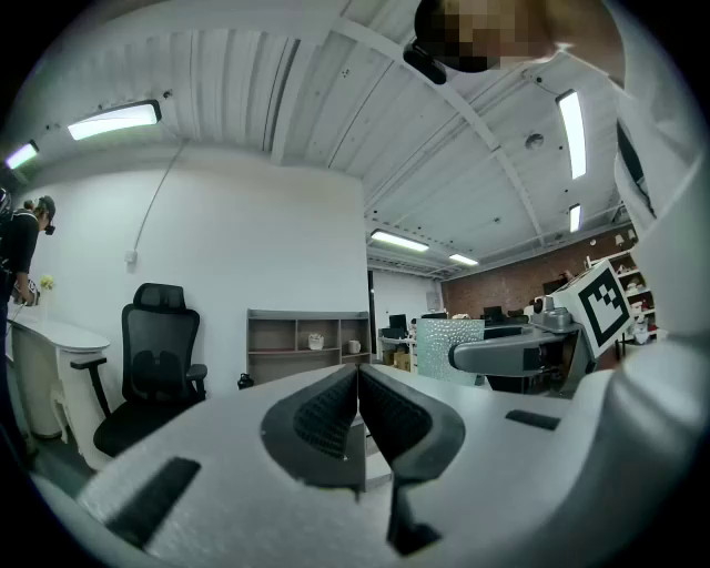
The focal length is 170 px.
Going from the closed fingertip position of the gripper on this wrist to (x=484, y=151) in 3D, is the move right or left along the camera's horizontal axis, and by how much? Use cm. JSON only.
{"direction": "right", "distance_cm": 141.1}

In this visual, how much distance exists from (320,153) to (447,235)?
9.534 ft

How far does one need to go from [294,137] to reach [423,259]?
12.737 feet

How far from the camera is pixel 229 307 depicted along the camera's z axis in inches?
37.66

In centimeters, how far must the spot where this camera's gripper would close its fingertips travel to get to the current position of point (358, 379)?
1.5

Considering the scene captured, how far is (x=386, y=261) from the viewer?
13.971 ft

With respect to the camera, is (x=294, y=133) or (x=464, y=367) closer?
(x=464, y=367)

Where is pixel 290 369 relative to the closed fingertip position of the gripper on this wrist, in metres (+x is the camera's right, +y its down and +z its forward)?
(-0.464, 0.545, 0.925)

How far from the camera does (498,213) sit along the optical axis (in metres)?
2.30

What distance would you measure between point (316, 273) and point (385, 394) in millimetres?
1285

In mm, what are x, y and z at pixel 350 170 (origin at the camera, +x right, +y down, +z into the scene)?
(-74, -1326, 1740)

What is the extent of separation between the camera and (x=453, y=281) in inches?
200.25

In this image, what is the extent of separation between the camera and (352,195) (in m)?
1.68

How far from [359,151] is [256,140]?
1058mm

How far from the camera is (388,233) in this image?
2341 mm

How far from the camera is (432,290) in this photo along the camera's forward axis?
497.2 cm

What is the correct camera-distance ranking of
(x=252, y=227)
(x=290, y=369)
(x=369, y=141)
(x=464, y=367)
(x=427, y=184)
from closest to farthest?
(x=464, y=367) → (x=290, y=369) → (x=252, y=227) → (x=369, y=141) → (x=427, y=184)

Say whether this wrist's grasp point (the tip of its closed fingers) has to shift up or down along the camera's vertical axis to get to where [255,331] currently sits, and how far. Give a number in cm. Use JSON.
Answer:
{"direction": "down", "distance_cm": 26.9}

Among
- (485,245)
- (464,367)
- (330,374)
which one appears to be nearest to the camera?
(330,374)

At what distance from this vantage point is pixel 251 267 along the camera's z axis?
108.0cm

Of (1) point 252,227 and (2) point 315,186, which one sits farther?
(2) point 315,186

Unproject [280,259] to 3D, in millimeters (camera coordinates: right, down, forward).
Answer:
(-576, -185, 1195)

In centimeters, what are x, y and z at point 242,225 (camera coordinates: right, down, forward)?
(-86.9, -44.1, 109.8)

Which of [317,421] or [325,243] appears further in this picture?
[325,243]

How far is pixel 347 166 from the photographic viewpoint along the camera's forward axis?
169.8 centimetres

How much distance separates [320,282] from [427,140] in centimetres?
176.5

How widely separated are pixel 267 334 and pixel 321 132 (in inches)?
71.38
